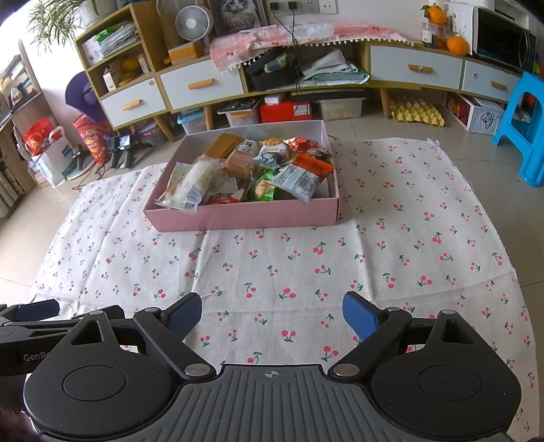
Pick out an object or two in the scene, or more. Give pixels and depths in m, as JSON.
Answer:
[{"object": "pink box", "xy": [245, 216], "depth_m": 0.307}, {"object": "low cabinet", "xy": [204, 85], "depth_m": 0.951}]

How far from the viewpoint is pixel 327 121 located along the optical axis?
3.607 ft

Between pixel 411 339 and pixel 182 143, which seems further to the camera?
pixel 182 143

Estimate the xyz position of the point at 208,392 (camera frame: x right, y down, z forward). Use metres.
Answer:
(-0.015, 0.036, 0.048)

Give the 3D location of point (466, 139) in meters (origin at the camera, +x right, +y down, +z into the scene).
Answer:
(0.941, -0.464, 0.904)

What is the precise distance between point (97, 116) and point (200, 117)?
0.64 metres

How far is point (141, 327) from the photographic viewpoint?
74 mm

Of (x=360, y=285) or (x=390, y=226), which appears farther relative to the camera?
(x=390, y=226)

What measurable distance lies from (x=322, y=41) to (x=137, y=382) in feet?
3.66

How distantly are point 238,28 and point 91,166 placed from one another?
1235 mm

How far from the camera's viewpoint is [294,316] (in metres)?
0.24

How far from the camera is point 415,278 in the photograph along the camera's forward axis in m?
0.24

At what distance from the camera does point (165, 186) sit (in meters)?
0.36

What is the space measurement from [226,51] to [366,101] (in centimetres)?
73.2

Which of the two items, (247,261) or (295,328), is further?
(247,261)

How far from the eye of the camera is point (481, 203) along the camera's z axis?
69.2cm

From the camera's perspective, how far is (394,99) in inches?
42.02

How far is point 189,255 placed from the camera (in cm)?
30.8
